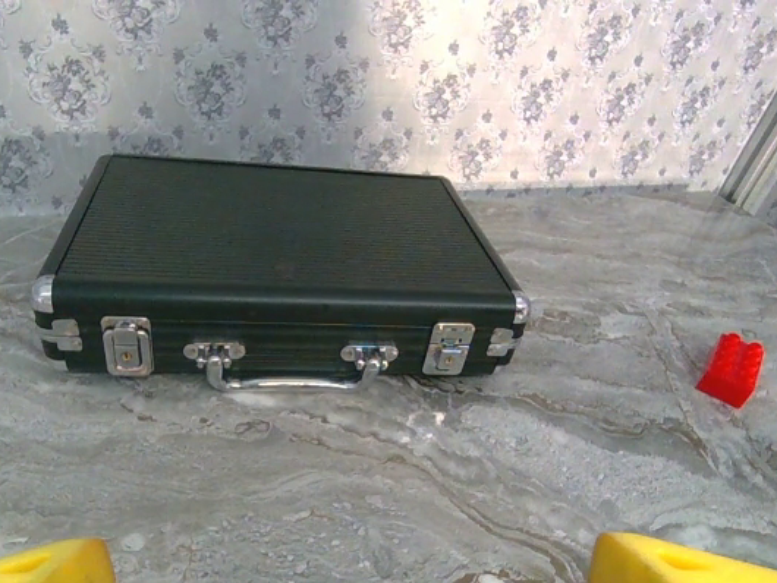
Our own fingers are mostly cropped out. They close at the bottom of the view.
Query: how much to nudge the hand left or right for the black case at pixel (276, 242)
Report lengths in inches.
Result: 1.8 left
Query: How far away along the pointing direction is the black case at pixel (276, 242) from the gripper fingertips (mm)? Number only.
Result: 304
